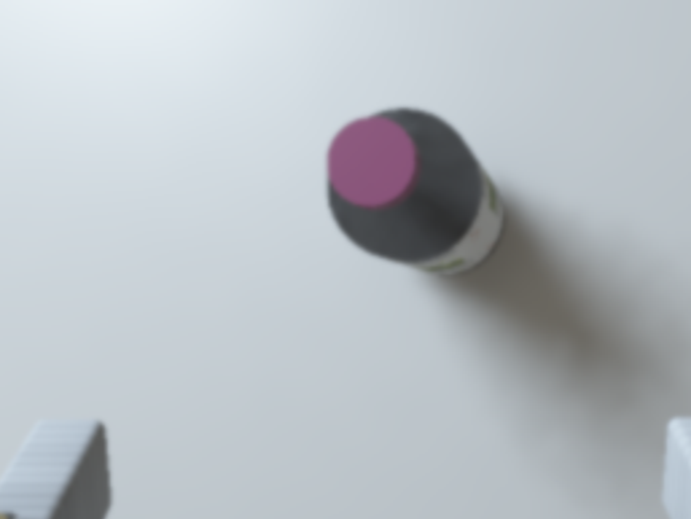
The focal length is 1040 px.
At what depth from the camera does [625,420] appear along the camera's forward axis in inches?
19.73

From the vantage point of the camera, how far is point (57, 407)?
1.864ft

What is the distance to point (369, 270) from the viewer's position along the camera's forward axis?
53.4 cm

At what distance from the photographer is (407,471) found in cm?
52.3

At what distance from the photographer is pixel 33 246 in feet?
1.90

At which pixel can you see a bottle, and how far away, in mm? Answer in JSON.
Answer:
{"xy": [428, 205], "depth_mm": 371}

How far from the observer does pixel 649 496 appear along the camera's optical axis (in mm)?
497

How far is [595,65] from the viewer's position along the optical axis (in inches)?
20.21

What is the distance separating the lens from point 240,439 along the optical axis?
544 millimetres

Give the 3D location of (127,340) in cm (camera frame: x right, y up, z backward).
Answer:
(-11.5, -4.2, -56.1)
